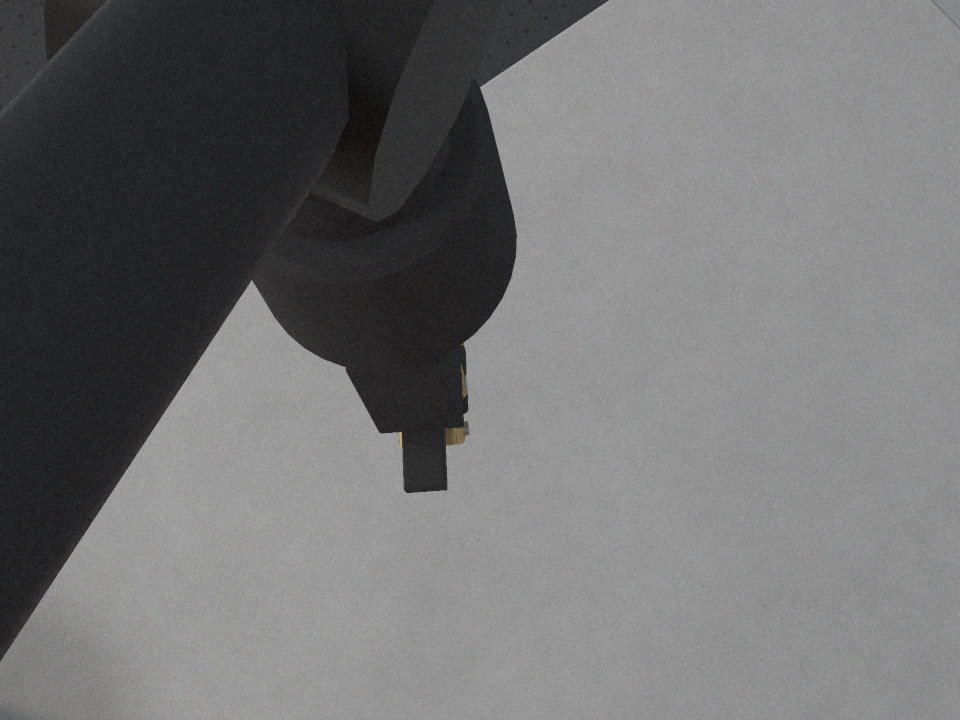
How far does the point at (876, 237) lie from the point of view of this shot? -> 93cm
If I'm looking through this camera, how far away is the point at (58, 40)? -> 42cm
does the camera sit more than 71cm from the point at (59, 250) -> no
Let me know the depth of the point at (179, 635). -> 85cm
What is the distance between the camera and the point at (633, 663)? -> 85cm
depth of the point at (815, 219) -> 93cm
